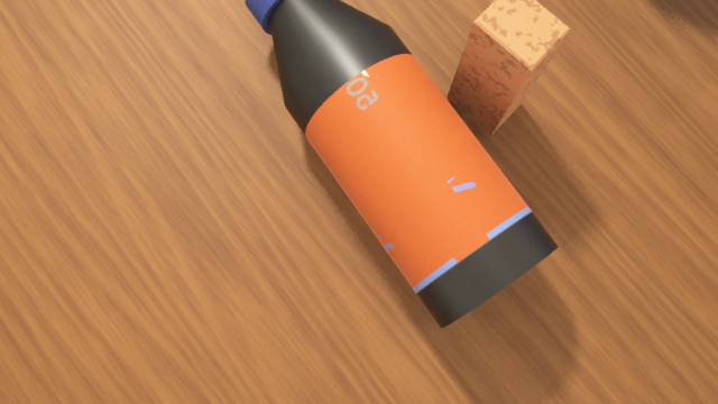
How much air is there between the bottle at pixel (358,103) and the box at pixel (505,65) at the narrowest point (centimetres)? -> 1.0
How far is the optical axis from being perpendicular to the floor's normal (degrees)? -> 78
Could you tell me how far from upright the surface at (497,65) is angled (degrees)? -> 0
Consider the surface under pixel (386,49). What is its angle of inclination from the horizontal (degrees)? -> 32
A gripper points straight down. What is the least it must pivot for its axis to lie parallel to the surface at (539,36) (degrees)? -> 90
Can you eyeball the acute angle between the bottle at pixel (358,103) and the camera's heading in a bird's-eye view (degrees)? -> 35
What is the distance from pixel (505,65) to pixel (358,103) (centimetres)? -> 5.1
